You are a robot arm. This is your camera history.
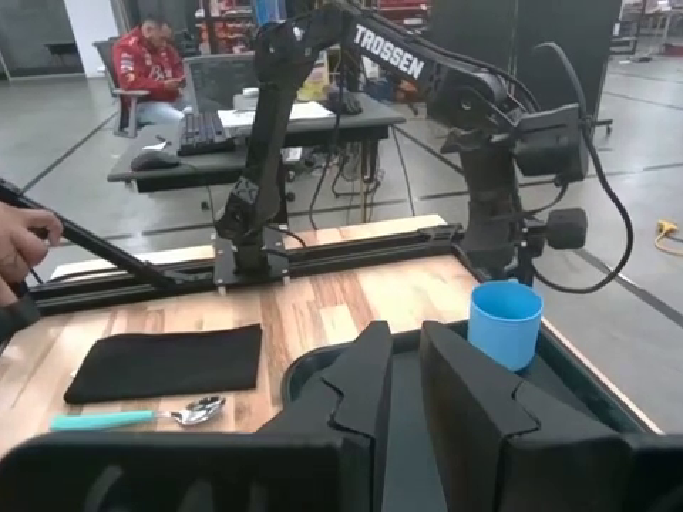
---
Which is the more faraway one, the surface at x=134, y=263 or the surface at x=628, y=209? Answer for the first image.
the surface at x=628, y=209
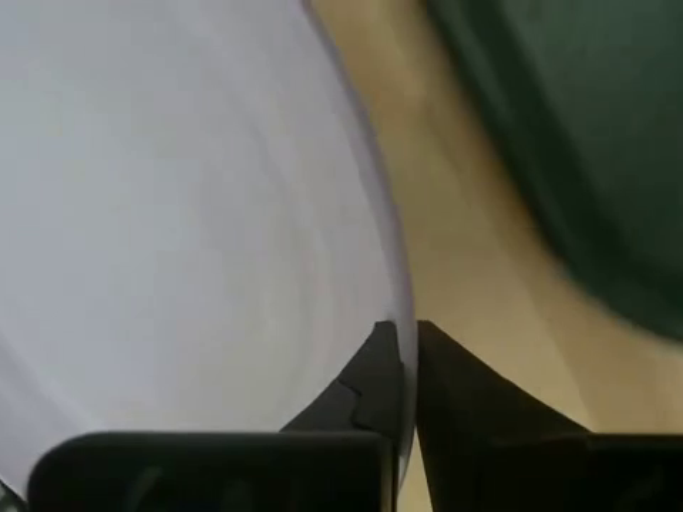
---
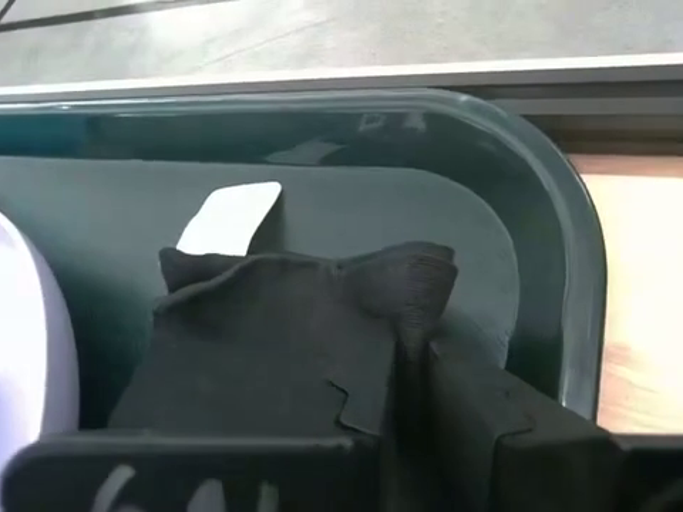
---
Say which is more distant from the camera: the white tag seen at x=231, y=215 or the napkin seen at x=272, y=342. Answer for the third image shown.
the white tag
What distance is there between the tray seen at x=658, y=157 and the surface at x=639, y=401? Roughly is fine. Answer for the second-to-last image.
~9 centimeters
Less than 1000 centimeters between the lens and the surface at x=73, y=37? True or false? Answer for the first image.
true
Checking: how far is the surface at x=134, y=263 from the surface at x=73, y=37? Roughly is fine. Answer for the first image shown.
~594 centimeters
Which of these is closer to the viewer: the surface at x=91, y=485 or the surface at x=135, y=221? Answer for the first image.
the surface at x=91, y=485
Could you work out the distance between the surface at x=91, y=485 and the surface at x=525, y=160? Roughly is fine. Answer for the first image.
~50 centimeters
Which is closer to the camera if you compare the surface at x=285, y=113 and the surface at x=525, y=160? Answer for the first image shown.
the surface at x=525, y=160
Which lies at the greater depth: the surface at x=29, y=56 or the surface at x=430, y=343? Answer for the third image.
the surface at x=29, y=56
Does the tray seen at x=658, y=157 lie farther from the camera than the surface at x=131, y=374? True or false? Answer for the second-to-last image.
false
